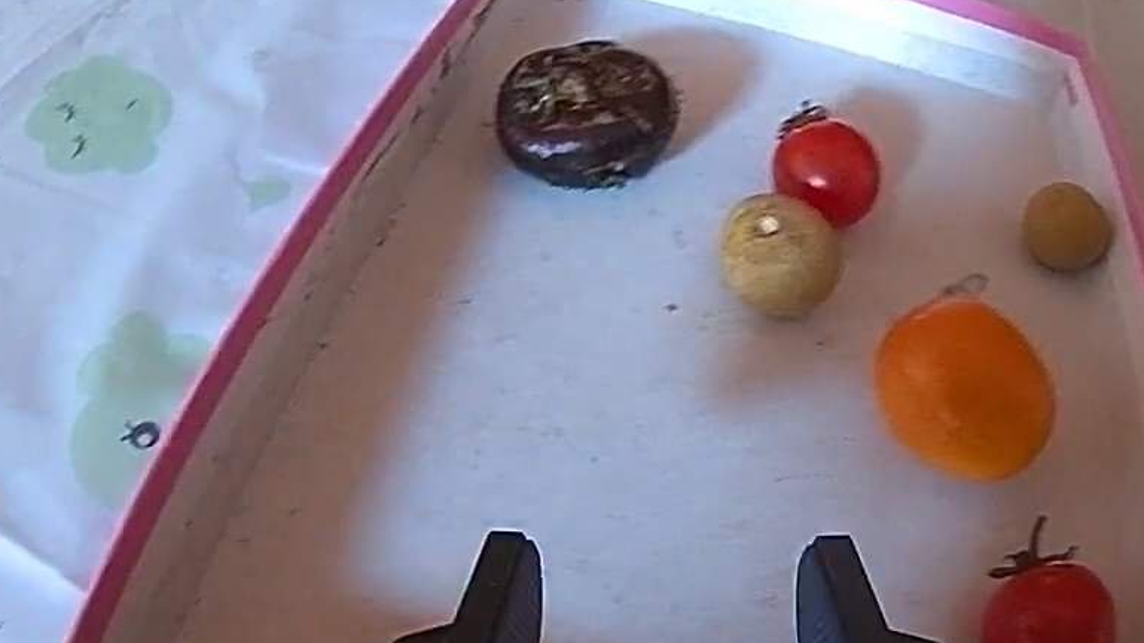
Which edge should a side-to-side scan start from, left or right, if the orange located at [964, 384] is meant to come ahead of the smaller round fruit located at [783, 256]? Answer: right
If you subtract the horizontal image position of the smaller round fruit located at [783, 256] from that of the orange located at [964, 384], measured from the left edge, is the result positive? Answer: yes
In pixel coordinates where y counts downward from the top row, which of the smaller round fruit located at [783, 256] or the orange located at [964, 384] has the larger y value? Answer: the orange
